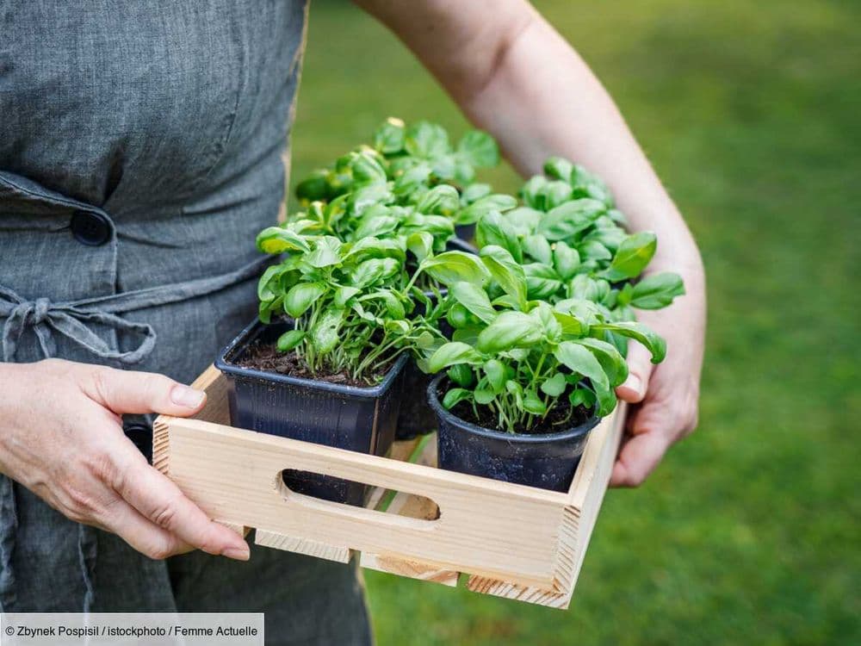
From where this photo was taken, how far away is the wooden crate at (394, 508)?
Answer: 82.7 cm.
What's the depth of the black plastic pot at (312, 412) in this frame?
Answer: 80.1 cm.
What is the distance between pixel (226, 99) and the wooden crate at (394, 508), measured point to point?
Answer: 26.4 cm.
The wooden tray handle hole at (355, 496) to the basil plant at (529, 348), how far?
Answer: 13.8 cm.
